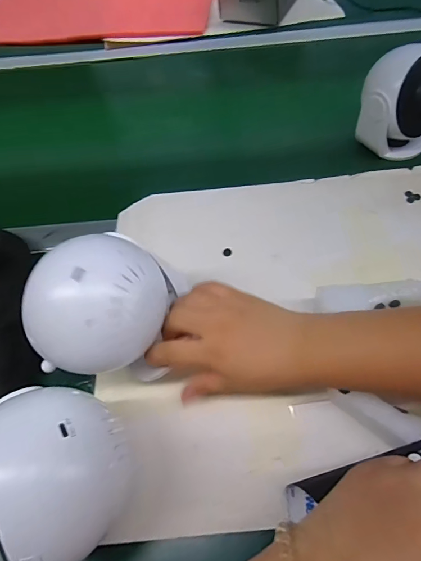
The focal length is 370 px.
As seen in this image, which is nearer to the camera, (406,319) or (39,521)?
(39,521)

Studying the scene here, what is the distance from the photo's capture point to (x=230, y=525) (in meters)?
0.305

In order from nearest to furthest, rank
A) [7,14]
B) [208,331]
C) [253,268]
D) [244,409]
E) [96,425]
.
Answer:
[96,425]
[208,331]
[244,409]
[253,268]
[7,14]

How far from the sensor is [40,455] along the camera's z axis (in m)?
0.240

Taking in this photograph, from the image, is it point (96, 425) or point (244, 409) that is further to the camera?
point (244, 409)

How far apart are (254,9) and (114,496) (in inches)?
30.88

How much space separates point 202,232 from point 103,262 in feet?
0.580

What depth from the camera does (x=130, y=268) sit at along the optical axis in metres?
0.281

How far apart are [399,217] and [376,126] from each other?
118mm

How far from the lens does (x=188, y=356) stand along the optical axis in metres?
0.292

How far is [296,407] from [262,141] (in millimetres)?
914

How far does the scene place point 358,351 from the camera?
280 millimetres

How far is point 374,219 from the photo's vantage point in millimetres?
432

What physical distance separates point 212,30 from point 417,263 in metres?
0.618

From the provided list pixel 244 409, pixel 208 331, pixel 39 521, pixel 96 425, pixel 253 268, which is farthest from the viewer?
pixel 253 268

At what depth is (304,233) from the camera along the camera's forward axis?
42.6cm

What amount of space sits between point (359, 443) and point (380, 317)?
10.7 cm

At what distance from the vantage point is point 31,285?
0.276m

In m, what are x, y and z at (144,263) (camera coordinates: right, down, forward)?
(-0.052, -0.015, 0.298)

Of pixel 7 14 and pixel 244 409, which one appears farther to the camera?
pixel 7 14

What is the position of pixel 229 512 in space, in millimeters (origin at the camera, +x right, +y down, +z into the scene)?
(16, 178, 308)

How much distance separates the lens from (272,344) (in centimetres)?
28.2

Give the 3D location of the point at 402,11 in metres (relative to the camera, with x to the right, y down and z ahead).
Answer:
(0.388, -0.545, 0.678)
